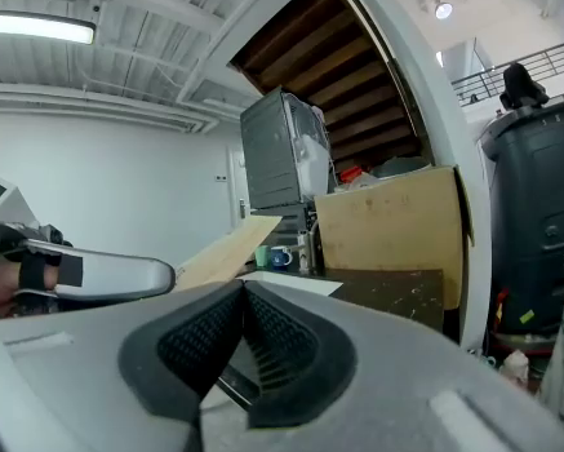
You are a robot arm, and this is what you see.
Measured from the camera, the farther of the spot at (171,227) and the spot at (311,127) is the spot at (171,227).
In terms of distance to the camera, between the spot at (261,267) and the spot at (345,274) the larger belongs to the spot at (261,267).
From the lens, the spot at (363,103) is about 1.74 metres away.
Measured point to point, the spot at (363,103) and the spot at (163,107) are 2.30 metres apart.
